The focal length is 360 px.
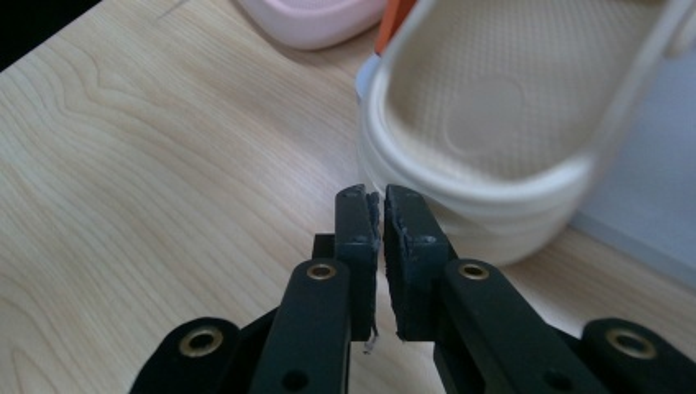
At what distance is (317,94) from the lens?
206 millimetres

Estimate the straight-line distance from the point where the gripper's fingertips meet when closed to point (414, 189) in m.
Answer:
0.016

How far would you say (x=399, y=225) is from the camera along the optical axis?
86 millimetres

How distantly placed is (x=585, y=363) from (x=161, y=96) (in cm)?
25.0

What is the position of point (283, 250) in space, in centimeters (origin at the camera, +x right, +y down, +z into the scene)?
(-2.9, 2.5, 16.4)

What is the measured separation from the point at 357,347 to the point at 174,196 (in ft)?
0.403

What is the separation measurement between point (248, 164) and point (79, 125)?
12.9cm

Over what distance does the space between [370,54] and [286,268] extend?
0.135 meters

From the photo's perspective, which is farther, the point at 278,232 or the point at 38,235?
the point at 38,235

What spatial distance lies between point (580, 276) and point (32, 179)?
0.962 feet

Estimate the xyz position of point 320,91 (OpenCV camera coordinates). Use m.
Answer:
(-0.015, -0.061, 0.207)

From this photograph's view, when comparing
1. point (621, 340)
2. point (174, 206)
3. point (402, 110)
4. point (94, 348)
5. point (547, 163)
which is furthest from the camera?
point (174, 206)

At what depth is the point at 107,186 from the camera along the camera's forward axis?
7.91 inches

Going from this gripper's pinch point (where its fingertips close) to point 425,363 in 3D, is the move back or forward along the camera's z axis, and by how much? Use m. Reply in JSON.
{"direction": "forward", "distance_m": 0.021}

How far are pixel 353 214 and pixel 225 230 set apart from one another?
0.338 feet

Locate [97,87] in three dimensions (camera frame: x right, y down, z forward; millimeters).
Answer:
(-171, -75, 243)

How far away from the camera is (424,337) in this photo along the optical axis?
7.9 cm

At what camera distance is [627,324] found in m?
0.058

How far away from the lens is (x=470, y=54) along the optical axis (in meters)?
0.142

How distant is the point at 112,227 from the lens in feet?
0.614

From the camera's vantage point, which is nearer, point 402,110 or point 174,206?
point 402,110

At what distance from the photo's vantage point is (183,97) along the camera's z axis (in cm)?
22.4

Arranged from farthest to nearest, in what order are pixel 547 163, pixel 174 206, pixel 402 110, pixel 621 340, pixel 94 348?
pixel 174 206 → pixel 94 348 → pixel 402 110 → pixel 547 163 → pixel 621 340

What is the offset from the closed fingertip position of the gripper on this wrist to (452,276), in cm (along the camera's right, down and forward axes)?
(1.2, 0.9, -4.2)

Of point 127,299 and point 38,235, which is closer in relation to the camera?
point 127,299

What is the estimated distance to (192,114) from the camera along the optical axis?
216 millimetres

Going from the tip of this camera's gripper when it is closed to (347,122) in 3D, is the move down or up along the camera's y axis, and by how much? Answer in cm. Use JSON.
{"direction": "up", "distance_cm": 4.7}
